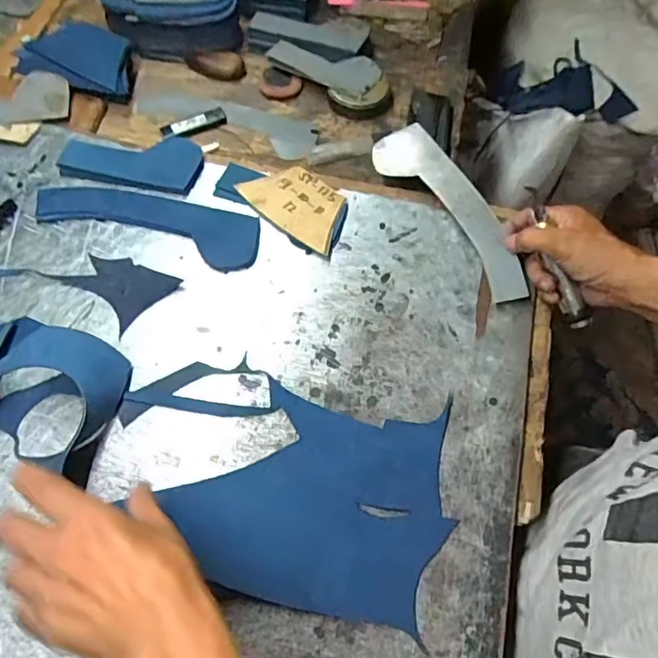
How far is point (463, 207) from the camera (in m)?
0.547
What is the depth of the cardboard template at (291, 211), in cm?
57.0
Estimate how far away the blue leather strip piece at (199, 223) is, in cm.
55.5
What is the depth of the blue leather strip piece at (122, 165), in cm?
58.4
